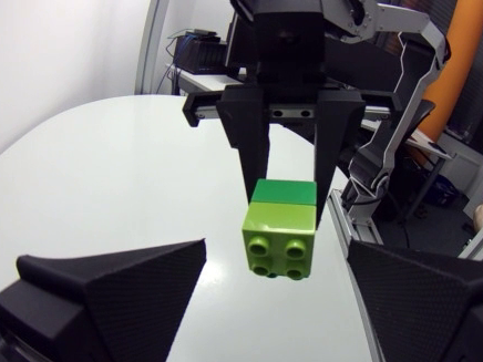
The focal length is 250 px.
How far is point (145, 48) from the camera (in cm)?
76.0
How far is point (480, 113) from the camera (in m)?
2.570
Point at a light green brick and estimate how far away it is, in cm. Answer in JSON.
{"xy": [278, 237], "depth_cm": 10.3}
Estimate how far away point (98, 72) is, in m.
0.782
